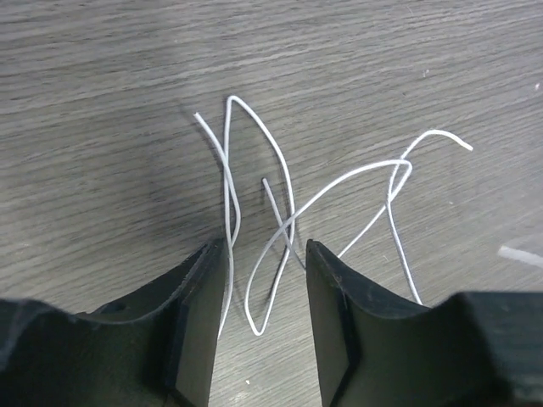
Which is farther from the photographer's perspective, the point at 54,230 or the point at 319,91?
the point at 319,91

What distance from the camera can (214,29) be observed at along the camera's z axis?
127 mm

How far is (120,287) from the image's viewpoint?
0.462 feet

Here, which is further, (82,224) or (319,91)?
(319,91)

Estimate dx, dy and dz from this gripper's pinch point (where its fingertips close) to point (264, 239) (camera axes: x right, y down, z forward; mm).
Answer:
(-1, -2, 12)

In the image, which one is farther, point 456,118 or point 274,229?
point 456,118

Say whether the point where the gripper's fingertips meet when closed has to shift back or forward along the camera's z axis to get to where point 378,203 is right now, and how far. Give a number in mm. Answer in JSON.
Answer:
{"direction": "forward", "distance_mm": 33}

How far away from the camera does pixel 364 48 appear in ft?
0.504

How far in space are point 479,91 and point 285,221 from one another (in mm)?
136

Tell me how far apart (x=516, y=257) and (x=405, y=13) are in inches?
7.86

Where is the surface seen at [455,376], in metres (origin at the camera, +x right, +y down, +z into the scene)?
(0.019, 0.018, 0.035)

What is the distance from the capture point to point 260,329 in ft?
0.574

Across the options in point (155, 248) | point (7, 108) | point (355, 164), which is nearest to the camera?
point (7, 108)

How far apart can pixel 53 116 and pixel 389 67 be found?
0.478ft

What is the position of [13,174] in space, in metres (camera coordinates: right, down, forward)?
(-0.091, -0.011, 0.116)

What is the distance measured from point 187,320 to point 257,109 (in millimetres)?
96

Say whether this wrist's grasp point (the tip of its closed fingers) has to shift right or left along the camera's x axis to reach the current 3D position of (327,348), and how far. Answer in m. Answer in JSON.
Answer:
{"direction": "right", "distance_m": 0.018}

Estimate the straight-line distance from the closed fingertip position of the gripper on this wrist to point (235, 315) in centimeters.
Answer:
4.4

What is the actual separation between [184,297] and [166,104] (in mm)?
80

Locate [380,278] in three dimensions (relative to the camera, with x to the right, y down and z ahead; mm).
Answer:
(65, 44, 199)

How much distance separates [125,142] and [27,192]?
3.9 cm

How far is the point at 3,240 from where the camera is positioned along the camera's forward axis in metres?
0.120

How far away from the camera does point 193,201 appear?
0.143 m

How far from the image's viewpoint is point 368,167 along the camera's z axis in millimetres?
173

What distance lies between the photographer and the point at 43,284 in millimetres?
129

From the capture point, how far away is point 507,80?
194 millimetres

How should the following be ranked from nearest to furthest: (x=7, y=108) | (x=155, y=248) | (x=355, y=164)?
(x=7, y=108) → (x=155, y=248) → (x=355, y=164)
